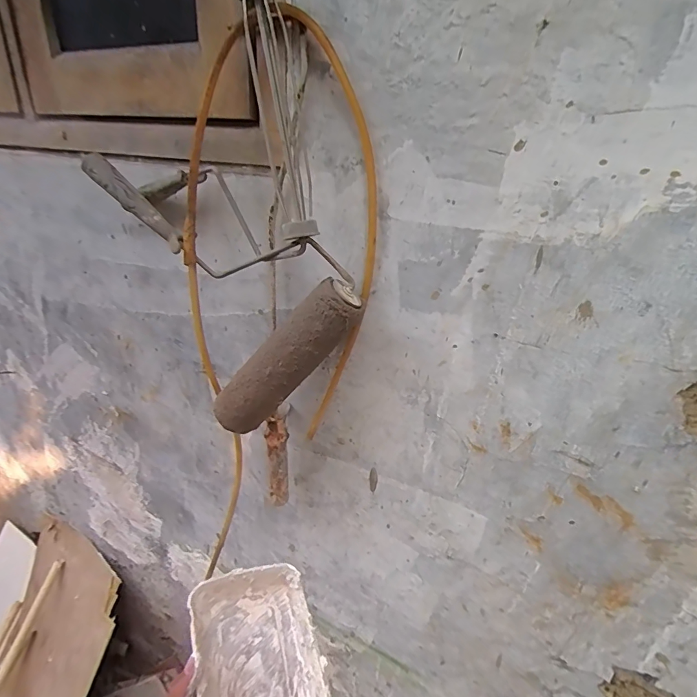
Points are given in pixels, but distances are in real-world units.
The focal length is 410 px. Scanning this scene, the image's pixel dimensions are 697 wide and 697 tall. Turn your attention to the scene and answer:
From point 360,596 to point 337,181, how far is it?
2.114 ft

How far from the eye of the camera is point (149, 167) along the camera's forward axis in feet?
1.828

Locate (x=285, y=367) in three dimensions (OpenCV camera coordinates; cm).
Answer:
(-7.0, 2.1, 45.5)

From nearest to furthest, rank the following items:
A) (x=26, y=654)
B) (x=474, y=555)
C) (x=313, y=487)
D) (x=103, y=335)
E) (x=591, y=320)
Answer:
(x=591, y=320), (x=474, y=555), (x=313, y=487), (x=103, y=335), (x=26, y=654)

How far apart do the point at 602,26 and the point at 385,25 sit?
0.174 m

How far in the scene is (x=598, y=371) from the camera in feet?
1.272

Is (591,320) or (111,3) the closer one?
(591,320)

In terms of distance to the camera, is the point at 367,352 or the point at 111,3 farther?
the point at 111,3

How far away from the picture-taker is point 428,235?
1.348ft

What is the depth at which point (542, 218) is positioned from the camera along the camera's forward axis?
36.2cm

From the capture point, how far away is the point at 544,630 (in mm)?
533

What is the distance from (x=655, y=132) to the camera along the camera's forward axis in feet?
1.016

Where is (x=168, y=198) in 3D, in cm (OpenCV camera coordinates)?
(-23.6, -19.6, 53.9)

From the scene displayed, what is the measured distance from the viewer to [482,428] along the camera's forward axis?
46.4cm

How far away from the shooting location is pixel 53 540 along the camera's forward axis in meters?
1.196

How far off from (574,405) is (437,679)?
0.560 metres

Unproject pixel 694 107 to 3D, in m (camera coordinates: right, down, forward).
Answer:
(0.248, -0.173, 0.295)

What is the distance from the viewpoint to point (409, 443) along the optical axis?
519 mm

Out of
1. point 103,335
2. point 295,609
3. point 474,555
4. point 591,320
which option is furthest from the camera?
point 103,335

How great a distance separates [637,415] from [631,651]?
31.5 cm

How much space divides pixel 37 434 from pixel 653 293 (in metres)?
1.310

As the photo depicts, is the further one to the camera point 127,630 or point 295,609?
point 127,630

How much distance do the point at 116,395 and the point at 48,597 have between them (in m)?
0.801
